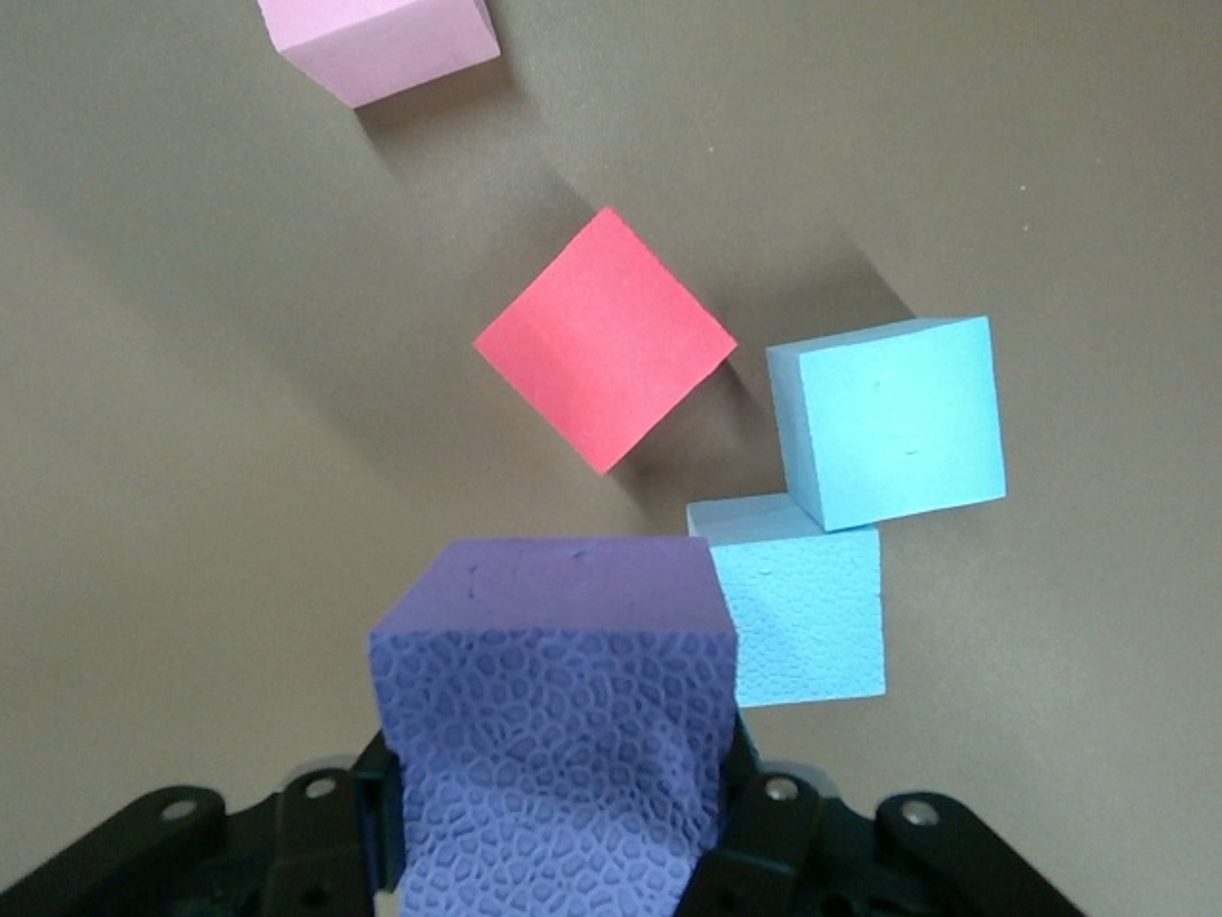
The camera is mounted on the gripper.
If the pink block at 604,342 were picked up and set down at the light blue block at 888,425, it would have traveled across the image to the right.
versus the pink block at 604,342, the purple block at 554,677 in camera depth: closer
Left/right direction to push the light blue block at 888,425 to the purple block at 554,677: left.
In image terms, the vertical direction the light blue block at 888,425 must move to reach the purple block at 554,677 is down.
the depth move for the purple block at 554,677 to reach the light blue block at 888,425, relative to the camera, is farther
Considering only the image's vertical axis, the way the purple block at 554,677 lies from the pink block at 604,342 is down.
